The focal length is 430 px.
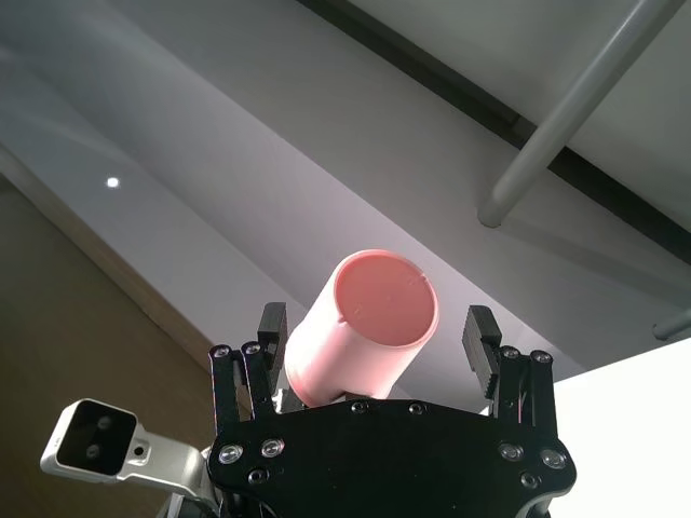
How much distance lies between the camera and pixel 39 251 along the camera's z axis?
1298mm

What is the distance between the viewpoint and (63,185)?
133.4 cm

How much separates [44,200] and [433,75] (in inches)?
48.76

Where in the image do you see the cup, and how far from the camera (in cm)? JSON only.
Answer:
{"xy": [367, 324], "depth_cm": 18.3}

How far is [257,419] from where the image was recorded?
113 mm

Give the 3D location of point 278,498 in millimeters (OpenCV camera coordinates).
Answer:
(-16, 52, 94)

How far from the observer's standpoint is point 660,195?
77.4cm

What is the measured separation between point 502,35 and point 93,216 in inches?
47.96

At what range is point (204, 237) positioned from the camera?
1.260 m

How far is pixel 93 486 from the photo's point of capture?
1037 millimetres

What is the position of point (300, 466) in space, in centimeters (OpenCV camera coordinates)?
(-1.1, 4.8, 10.1)

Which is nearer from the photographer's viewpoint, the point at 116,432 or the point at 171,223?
the point at 116,432

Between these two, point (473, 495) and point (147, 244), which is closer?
point (473, 495)

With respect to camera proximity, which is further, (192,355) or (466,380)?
(192,355)

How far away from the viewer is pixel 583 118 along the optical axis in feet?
1.878

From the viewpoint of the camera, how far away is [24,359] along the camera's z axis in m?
1.157

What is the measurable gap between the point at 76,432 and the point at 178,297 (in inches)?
39.06

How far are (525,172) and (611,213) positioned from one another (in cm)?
32.4
